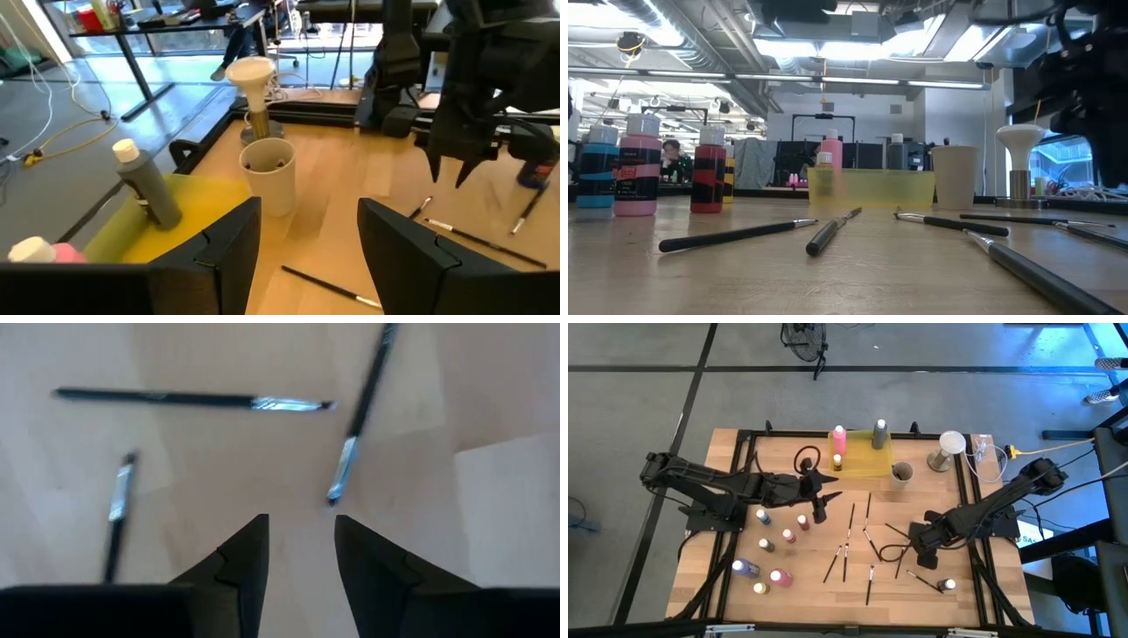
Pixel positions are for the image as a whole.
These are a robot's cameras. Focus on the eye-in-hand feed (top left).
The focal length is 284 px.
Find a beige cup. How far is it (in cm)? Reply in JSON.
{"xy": [268, 175], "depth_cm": 38.8}
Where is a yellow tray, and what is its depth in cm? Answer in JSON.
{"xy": [206, 206], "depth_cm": 49.4}
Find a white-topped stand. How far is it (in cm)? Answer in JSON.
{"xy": [254, 87], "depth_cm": 53.2}
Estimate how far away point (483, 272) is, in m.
0.056
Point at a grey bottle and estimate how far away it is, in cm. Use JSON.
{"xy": [143, 183], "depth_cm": 40.3}
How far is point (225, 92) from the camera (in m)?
2.811
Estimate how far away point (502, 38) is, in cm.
27.3
